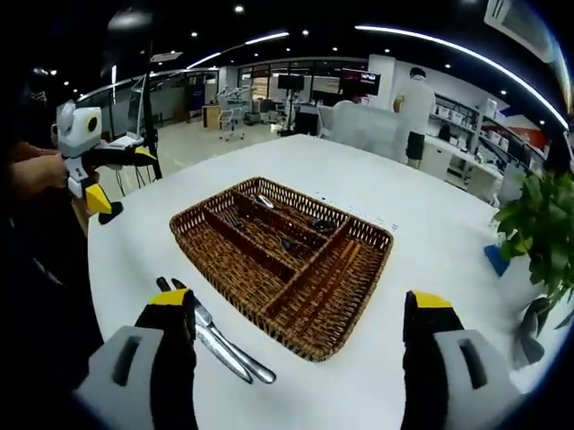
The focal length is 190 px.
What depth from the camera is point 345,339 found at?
16.6cm

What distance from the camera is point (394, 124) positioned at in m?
0.869

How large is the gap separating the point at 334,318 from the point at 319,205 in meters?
0.228

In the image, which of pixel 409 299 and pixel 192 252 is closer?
pixel 409 299

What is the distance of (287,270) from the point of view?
0.263 metres

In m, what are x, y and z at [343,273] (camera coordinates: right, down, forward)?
(0.076, 0.108, 0.297)

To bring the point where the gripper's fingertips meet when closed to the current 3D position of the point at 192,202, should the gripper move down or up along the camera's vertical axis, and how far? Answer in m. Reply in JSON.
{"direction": "up", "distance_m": 0.073}

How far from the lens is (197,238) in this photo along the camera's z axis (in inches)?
13.27

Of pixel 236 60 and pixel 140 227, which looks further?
pixel 236 60

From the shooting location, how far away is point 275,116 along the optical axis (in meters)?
4.695

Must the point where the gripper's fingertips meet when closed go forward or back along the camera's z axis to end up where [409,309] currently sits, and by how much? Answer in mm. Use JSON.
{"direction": "back", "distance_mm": 46}

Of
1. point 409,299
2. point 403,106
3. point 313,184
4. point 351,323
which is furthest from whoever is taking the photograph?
point 403,106

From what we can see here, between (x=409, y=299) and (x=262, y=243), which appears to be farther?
(x=262, y=243)

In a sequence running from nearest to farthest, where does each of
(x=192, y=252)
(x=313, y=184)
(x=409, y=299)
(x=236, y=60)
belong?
(x=409, y=299) < (x=192, y=252) < (x=313, y=184) < (x=236, y=60)

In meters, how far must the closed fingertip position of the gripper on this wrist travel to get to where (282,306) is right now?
0.139

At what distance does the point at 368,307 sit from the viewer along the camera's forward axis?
0.254 metres

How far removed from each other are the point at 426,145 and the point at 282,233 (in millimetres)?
2671

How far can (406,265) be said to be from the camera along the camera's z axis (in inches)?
12.89

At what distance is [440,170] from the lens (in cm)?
208.6

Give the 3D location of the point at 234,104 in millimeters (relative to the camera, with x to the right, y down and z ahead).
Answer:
(-1620, -2698, 4169)

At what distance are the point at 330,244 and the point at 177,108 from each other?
6.718 meters

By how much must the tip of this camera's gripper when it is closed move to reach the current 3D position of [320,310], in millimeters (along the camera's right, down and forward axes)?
(22, 89, 114)

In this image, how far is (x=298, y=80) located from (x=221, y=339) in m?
4.253

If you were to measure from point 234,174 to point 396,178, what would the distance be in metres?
0.611

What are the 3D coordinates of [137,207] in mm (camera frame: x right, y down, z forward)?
(-465, -4, 407)

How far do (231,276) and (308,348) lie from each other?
171mm

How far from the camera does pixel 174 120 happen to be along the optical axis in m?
4.737
